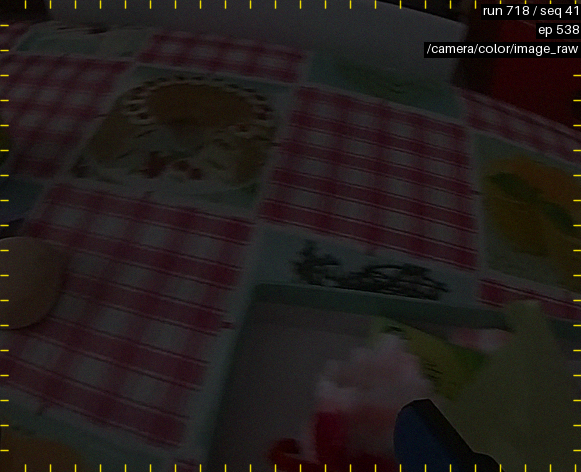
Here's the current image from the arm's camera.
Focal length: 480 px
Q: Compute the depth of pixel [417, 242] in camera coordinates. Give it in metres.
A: About 0.253 m from the camera.
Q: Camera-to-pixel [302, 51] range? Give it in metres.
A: I'd say 0.352 m.
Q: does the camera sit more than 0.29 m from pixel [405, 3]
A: yes
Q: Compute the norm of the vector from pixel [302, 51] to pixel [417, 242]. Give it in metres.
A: ~0.186 m
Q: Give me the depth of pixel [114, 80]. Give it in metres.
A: Looks like 0.314 m.
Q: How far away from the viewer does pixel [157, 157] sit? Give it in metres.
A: Pixel [157, 157] sits about 0.272 m away.
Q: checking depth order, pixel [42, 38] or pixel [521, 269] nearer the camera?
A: It's pixel [521, 269].
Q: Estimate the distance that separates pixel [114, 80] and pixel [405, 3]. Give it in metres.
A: They're about 0.252 m apart.
